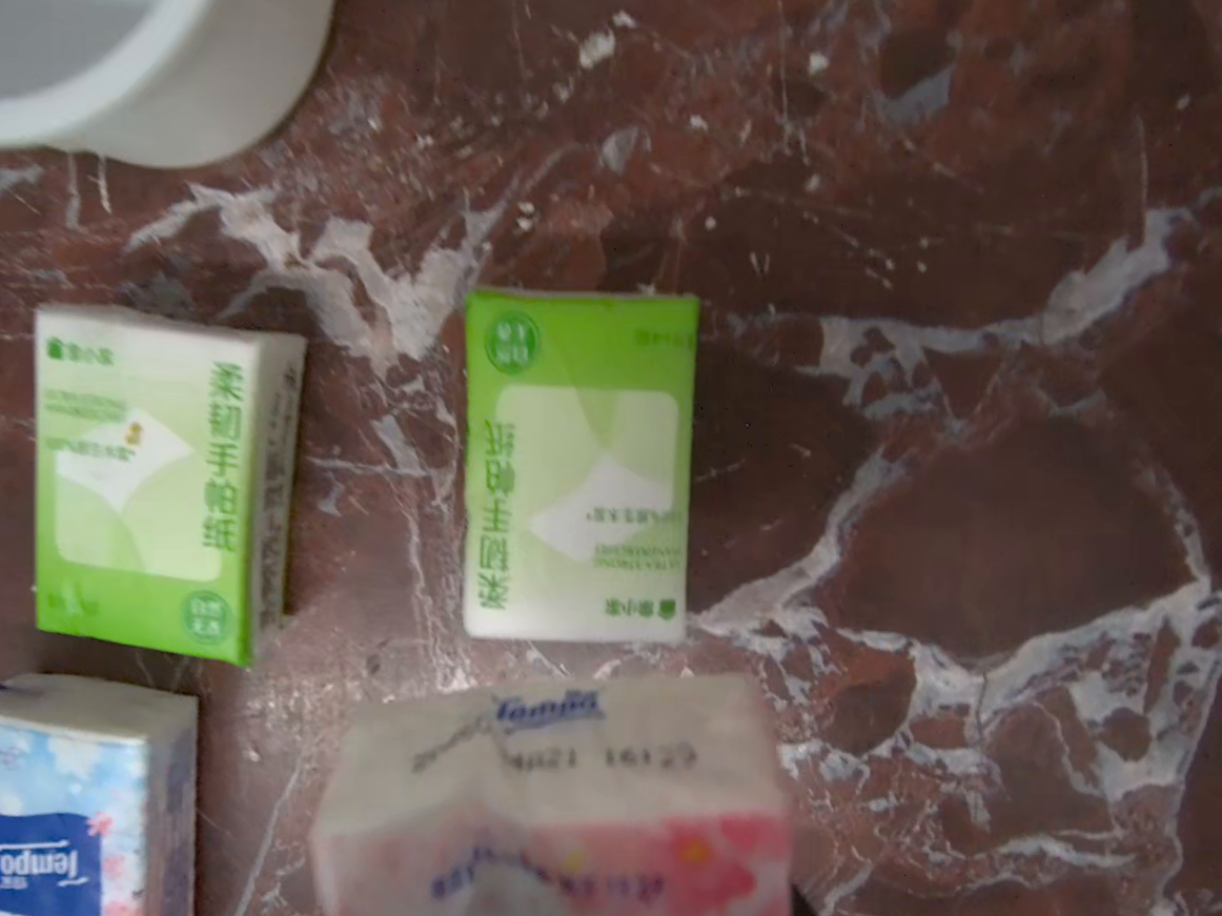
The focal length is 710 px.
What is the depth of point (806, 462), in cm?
18.2
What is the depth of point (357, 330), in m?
0.184
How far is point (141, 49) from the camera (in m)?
0.114
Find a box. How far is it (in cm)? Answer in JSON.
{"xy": [166, 402], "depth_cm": 15.9}
